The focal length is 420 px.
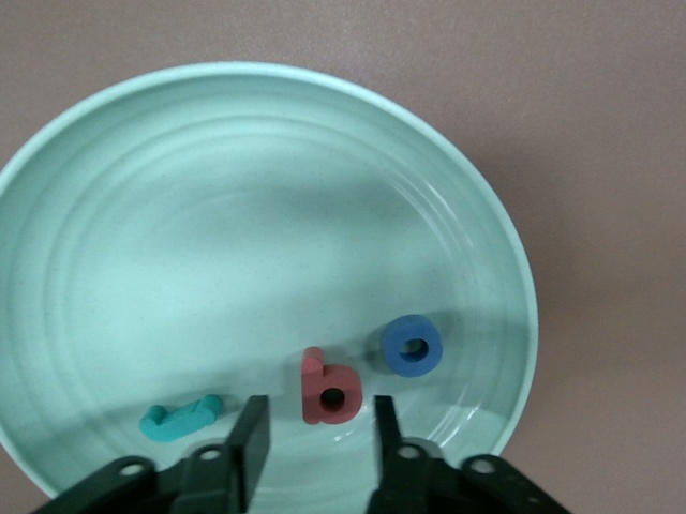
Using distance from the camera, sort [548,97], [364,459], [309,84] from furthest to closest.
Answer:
[364,459] > [548,97] > [309,84]

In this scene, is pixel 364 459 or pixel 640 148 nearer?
pixel 640 148

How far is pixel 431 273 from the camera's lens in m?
0.159

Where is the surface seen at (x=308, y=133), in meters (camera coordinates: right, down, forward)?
(-0.013, -0.043, 0.140)

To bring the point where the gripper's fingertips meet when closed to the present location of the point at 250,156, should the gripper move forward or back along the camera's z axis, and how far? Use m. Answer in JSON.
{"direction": "back", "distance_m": 0.019}

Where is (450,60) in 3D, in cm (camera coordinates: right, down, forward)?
(3.6, -7.0, 14.4)

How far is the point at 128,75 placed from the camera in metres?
0.141

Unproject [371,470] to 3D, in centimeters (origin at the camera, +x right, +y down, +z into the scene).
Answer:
(1.1, 9.1, 17.9)

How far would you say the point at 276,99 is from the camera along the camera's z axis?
12.9 cm

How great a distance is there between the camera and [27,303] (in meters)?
0.154

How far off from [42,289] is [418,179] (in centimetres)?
14.6

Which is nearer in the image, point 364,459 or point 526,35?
point 526,35

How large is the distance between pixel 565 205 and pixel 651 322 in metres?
0.069

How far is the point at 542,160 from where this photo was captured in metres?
0.156

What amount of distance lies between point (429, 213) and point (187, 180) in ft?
0.289

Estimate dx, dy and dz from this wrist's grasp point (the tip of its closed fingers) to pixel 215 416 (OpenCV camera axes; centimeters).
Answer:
(-4.3, 0.1, 0.5)

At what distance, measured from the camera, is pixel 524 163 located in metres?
0.156

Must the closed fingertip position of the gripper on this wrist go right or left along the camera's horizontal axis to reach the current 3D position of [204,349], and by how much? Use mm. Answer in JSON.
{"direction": "left", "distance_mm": 47}

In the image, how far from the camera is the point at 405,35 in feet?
0.464

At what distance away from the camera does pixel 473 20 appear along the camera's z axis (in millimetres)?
141

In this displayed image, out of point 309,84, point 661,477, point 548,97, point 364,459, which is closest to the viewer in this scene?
point 309,84

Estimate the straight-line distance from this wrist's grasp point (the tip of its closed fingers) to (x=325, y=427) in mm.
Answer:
18

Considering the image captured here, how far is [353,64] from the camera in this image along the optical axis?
0.143m

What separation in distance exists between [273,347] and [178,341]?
0.125ft

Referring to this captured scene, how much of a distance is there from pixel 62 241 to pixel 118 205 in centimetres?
2.5

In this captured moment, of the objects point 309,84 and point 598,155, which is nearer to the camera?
point 309,84
